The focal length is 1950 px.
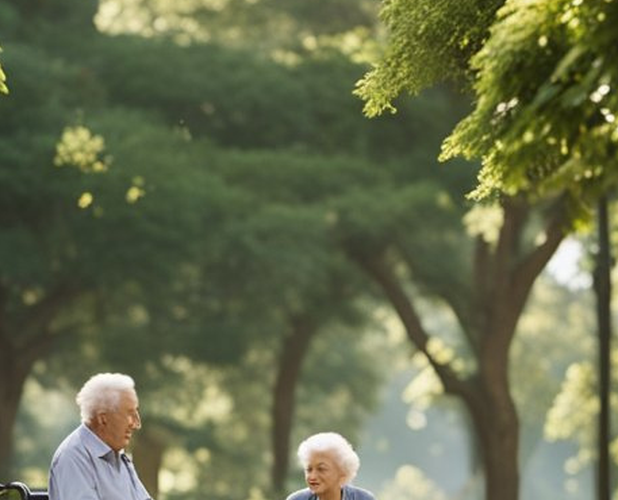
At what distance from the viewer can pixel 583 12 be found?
7.00 m

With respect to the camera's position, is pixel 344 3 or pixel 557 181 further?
pixel 344 3

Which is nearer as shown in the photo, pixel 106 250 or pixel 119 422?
pixel 119 422

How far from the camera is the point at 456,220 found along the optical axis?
3117cm

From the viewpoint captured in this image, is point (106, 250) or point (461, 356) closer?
point (106, 250)

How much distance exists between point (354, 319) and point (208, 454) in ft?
53.2

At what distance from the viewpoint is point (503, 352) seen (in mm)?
28730

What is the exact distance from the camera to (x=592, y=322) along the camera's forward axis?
67.3 m

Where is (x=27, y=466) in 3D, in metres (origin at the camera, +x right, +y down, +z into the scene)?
(-8.22, 6.34, 56.95)

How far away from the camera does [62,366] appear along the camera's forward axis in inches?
1581

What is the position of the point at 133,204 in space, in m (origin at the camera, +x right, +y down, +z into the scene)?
(-2.67, -0.69, 29.67)

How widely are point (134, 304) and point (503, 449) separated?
8777mm

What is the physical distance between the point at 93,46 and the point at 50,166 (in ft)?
12.4

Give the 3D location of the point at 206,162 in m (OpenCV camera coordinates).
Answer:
(-1.62, -1.37, 30.78)

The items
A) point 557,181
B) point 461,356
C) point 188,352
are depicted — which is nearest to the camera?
point 557,181

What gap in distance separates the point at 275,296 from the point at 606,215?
8.70 metres

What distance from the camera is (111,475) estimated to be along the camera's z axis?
29.2ft

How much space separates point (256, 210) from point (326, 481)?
807 inches

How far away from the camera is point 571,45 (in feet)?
23.3

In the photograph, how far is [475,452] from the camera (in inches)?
2006

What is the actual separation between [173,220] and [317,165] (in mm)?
2698

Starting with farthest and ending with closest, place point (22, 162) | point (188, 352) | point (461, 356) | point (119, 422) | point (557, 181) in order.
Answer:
point (461, 356) → point (188, 352) → point (22, 162) → point (119, 422) → point (557, 181)

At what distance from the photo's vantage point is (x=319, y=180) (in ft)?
101
